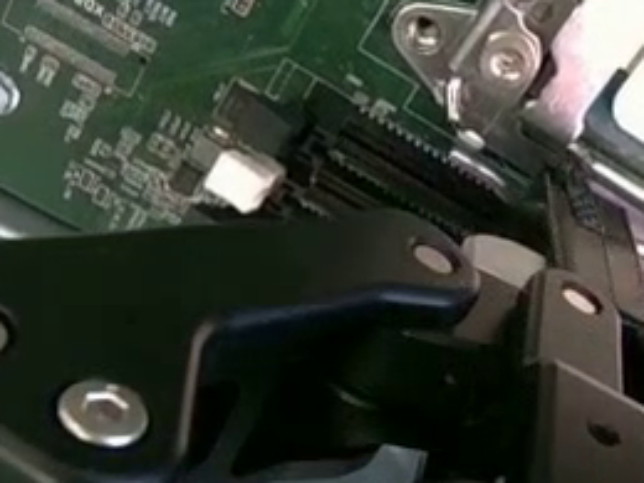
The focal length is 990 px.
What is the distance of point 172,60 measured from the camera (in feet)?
0.531

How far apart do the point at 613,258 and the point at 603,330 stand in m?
0.026

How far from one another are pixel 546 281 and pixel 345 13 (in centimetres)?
5.7

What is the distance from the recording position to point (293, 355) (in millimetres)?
105

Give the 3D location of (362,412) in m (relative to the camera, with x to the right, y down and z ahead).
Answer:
(0.005, 0.019, 0.112)

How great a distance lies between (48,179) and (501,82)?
7.9cm

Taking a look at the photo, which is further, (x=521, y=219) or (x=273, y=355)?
(x=521, y=219)

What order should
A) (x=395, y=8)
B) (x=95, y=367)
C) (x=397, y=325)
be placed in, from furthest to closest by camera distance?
(x=395, y=8)
(x=397, y=325)
(x=95, y=367)

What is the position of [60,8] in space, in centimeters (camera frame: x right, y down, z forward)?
(-3.9, -3.5, 16.1)

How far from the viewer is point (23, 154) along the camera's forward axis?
0.573 ft

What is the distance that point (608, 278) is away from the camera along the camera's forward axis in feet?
0.428

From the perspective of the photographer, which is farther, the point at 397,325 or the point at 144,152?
the point at 144,152

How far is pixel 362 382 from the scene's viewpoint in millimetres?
110

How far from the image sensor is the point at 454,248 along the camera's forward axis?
0.394 ft

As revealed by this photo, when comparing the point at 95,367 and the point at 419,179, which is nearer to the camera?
the point at 95,367

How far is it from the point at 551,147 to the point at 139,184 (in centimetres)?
6.9

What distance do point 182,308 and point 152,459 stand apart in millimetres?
20

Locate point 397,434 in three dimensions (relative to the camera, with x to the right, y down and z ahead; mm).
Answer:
(9, 22, 113)

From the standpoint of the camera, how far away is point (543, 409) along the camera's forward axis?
0.299 ft

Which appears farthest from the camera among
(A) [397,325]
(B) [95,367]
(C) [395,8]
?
(C) [395,8]

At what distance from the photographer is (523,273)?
133mm

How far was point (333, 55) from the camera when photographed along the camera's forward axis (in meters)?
0.156

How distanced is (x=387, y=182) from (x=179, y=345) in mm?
81
